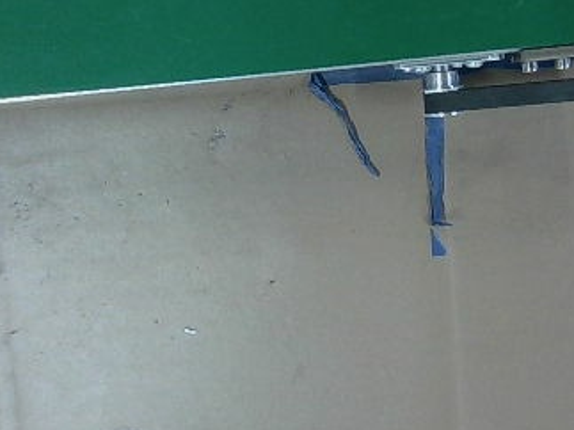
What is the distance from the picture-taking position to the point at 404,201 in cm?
44.5

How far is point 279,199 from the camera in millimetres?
451

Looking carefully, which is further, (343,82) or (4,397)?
(4,397)

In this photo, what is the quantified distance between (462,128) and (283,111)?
0.318ft

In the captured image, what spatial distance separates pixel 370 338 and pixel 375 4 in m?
0.19

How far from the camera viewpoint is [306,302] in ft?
1.50

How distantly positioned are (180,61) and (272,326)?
0.537 ft

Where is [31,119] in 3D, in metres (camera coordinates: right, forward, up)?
(-0.139, 0.457, 0.052)

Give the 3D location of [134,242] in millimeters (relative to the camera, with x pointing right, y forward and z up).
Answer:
(-84, 462, -15)

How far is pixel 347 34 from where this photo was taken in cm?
36.4

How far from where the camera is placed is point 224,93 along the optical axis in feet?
1.46

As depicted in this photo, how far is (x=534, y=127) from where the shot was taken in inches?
17.03

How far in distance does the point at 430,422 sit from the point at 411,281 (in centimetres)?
7.9

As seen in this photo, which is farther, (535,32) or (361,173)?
(361,173)

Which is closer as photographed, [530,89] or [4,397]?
[530,89]

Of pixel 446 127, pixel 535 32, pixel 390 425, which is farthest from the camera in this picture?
pixel 390 425

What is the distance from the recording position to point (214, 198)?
454 mm

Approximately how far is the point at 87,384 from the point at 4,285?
7.2 cm

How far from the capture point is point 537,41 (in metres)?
0.35

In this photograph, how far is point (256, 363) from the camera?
46.6cm

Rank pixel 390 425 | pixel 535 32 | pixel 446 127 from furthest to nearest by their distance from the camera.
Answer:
pixel 390 425 → pixel 446 127 → pixel 535 32

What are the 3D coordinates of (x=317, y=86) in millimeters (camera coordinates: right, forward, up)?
(16, 439, 69)

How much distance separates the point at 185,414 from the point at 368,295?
0.12 metres
